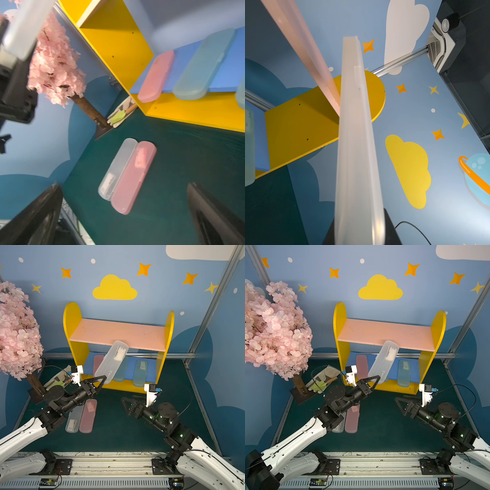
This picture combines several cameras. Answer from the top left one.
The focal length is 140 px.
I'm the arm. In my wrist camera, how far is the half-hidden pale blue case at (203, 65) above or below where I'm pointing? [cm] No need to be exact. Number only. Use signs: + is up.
+4
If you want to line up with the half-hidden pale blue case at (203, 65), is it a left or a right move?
right
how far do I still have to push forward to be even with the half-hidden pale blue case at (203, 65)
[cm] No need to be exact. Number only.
28
